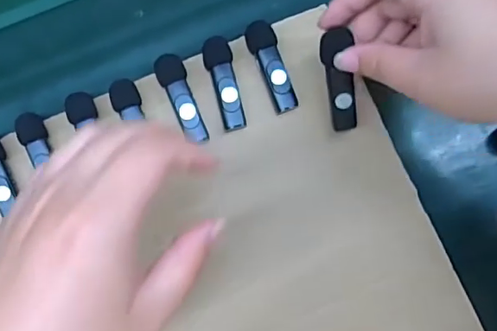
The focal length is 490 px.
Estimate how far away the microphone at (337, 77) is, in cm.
30.3
